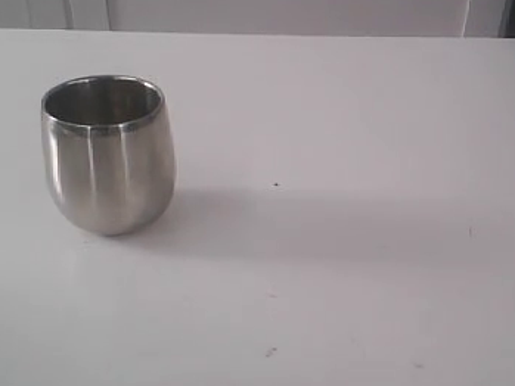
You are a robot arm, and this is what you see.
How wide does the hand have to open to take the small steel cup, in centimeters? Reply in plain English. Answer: About 7.1 cm.
